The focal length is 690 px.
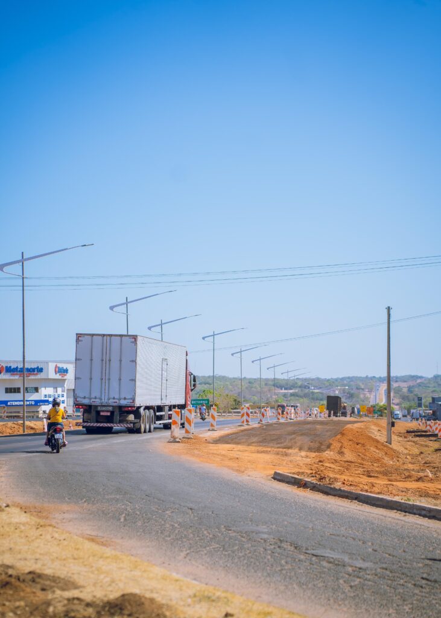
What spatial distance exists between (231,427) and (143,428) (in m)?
12.1

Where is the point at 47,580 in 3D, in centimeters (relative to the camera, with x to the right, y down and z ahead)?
(-150, 237, 598)

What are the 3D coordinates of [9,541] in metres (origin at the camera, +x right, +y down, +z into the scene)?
(-2.39, 2.62, 7.77)

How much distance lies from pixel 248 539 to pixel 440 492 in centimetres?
738

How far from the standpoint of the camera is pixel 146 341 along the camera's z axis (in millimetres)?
34531

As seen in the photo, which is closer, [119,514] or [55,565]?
[55,565]

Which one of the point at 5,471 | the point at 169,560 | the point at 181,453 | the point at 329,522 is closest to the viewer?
the point at 169,560

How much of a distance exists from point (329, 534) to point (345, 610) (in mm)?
3211

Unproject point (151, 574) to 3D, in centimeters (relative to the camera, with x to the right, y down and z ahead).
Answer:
(-66, 254, 656)

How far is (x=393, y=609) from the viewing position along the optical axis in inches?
238

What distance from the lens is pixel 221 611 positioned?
5.53m

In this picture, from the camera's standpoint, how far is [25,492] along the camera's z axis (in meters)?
12.5

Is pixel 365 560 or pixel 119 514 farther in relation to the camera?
pixel 119 514

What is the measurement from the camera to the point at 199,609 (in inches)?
218

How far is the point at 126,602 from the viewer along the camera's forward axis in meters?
5.38

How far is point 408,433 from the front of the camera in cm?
5609

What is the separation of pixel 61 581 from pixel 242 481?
9328 millimetres

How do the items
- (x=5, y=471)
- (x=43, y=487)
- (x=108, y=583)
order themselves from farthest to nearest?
1. (x=5, y=471)
2. (x=43, y=487)
3. (x=108, y=583)

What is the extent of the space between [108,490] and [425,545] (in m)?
6.13

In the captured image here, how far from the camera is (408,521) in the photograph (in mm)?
10609

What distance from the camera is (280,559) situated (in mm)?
7684

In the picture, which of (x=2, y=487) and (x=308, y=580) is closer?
(x=308, y=580)

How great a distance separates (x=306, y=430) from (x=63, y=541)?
1414 inches
